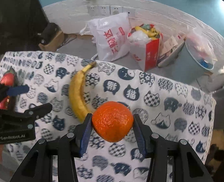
<question>Which is closer: the orange located at [112, 121], the cat-print tablecloth located at [165, 103]?</question>
<answer>The orange</answer>
<question>What distance separates pixel [105, 63] from the camera, in centimetres?</question>
<answer>Approx. 24.4 cm</answer>
<question>camera to pixel [144, 170] distance pls
Report lengths in centimetres.</question>
<answer>Approx. 16.8 cm</answer>
<question>Could you estimate how far pixel [90, 90] is from the camera, in centimetres?</question>
<answer>Approx. 23.8 cm</answer>
<question>Is pixel [42, 22] in excess of 40 cm from the lens?</question>
<answer>Yes</answer>
<question>Let me know the depth of pixel [157, 91]. Report lengths in centimetres.</question>
<answer>Approx. 21.5 cm</answer>
<question>Depth-wise, which is further back, pixel [156, 24] or pixel [169, 103]?</question>
<answer>Pixel [156, 24]</answer>
<question>how far is it pixel [156, 24] to the orange located at [112, 121]
Report lengths in centimetres.</question>
<answer>Approx. 67.5 cm</answer>
